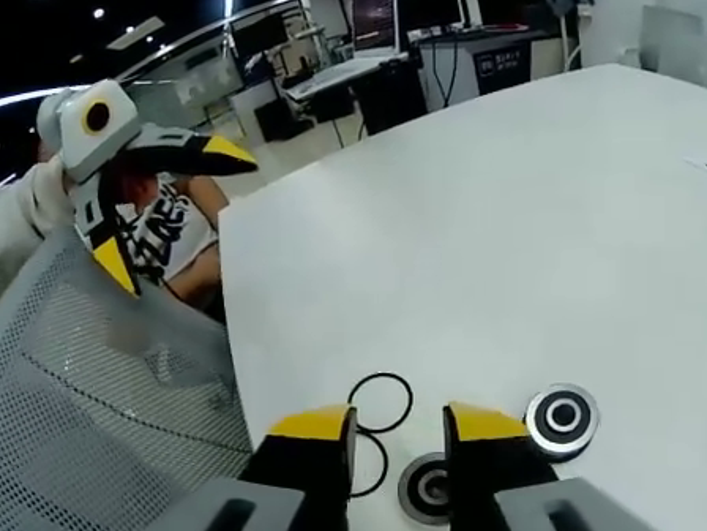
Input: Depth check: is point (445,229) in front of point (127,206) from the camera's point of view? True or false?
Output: true
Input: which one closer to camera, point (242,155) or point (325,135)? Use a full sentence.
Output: Point (242,155) and point (325,135) differ in depth, and the closer of them is point (242,155).
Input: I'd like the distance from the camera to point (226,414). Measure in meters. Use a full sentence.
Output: Point (226,414) is at a depth of 0.232 m.
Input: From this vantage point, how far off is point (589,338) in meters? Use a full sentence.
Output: From where the picture was taken, point (589,338) is about 0.180 m away.
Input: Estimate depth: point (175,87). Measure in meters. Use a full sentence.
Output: Point (175,87) appears at a camera distance of 4.436 m.
